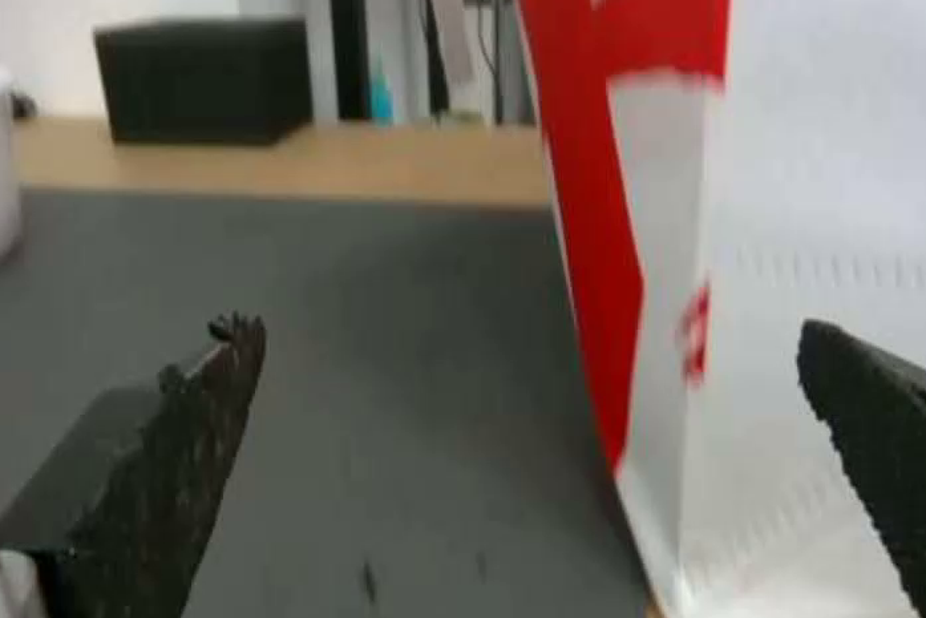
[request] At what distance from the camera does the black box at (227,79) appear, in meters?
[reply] approx. 0.71 meters
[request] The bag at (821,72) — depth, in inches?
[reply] approx. 7 inches
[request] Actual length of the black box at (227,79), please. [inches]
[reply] approx. 9 inches
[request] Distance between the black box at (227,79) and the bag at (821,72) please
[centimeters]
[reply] approx. 67 centimeters
